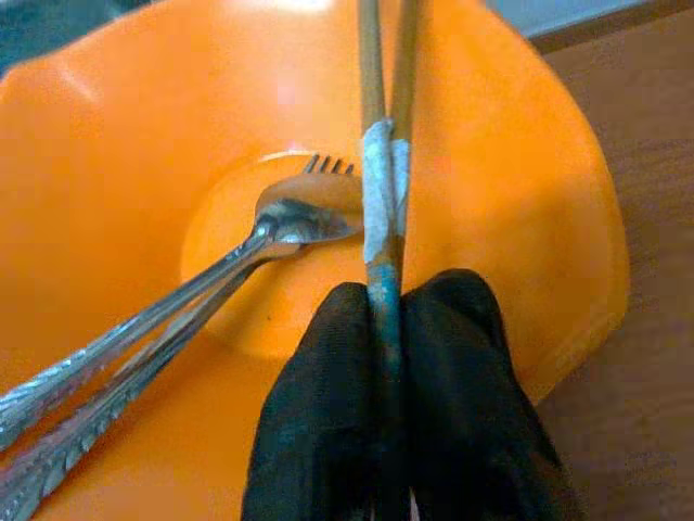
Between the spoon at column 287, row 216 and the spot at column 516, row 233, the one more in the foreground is the spot at column 516, row 233.
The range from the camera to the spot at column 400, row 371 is 7.5 cm.
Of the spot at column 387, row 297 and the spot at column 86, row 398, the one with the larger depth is the spot at column 86, row 398.
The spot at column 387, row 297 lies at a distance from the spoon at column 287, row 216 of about 8.2 cm.
